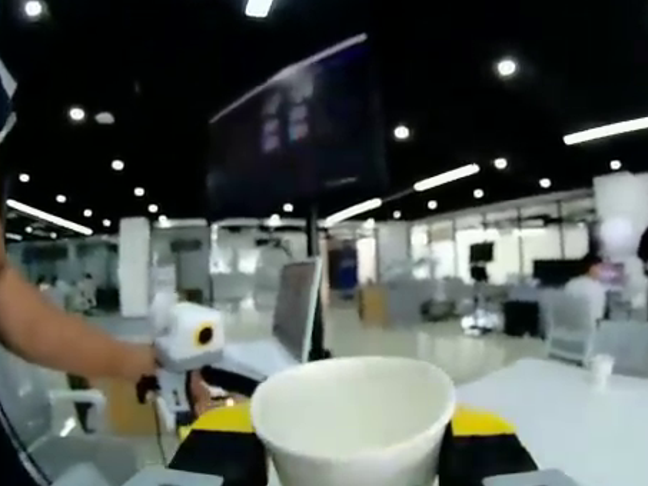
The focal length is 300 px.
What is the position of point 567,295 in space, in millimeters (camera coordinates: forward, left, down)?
(1686, -1781, 341)

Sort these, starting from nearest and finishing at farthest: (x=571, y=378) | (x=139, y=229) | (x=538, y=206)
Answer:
(x=571, y=378) → (x=538, y=206) → (x=139, y=229)

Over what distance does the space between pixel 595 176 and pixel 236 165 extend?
527.6cm

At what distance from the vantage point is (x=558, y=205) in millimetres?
4494

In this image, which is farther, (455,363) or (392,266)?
(392,266)

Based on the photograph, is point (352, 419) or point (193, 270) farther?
point (193, 270)

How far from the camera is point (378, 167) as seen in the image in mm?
527

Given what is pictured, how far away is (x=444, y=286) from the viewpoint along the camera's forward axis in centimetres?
571.4

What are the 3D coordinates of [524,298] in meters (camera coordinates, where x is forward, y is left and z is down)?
(3.755, -2.966, 0.764)

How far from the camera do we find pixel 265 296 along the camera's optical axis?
6565 mm

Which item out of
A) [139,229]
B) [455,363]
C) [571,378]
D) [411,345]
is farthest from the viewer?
[139,229]

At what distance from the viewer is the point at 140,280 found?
5.995m

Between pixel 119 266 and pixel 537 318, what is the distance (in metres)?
8.186

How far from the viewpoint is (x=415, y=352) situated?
12.467ft

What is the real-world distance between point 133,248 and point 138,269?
50.3 centimetres

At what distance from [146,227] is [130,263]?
89.6 cm

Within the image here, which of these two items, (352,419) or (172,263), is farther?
(172,263)

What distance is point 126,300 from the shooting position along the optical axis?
5.777 m

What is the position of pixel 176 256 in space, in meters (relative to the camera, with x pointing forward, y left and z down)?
(6.318, 3.347, 0.238)

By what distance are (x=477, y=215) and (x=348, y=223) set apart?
2728 mm

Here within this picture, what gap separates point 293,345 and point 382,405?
54.4 cm

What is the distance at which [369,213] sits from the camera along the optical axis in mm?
6411

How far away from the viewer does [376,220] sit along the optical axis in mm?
6367
